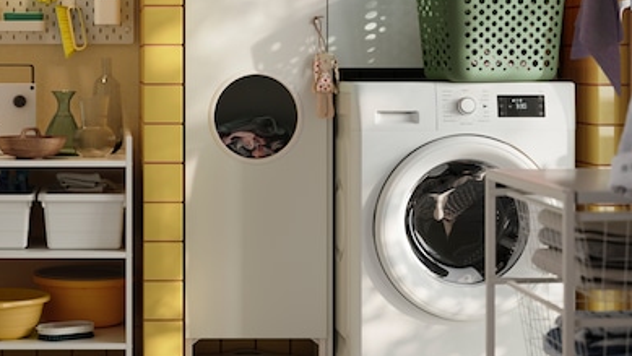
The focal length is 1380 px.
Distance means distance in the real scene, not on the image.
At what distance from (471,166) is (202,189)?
880mm

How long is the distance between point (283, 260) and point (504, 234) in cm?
74

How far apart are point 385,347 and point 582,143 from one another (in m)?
0.92

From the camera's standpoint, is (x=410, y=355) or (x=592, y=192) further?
(x=410, y=355)

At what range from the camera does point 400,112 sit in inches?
169

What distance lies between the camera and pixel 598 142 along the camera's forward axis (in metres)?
4.32

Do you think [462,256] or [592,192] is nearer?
[592,192]

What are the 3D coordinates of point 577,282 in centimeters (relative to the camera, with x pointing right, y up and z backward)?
(54, -21, -282)

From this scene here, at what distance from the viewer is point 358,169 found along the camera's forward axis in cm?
428

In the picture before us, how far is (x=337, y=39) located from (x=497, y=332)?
1086 millimetres

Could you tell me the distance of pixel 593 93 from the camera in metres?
4.34

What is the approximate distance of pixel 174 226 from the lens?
14.6 feet

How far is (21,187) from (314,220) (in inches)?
37.6

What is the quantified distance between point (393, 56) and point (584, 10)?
1.56 metres

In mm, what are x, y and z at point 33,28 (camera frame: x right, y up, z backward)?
(-989, 524, -4855)

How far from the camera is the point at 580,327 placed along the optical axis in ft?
8.73

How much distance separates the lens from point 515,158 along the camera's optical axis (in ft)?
14.0

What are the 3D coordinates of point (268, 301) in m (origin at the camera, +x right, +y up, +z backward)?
(-0.15, -0.41, -4.55)

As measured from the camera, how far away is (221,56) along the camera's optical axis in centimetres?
447

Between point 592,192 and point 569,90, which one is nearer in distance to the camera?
point 592,192

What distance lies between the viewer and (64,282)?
4.67m
